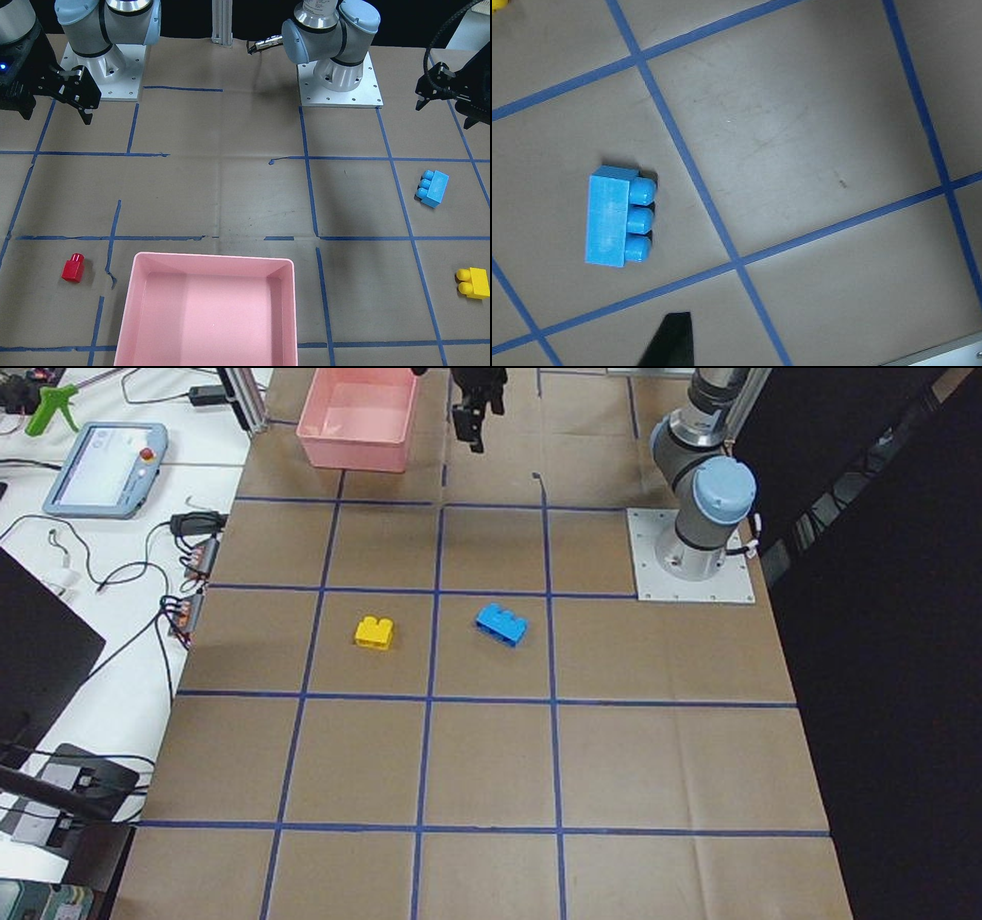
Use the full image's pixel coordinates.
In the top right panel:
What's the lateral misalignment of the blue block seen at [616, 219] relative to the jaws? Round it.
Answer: left: 19 cm
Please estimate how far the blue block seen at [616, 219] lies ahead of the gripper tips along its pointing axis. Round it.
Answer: approximately 28 cm
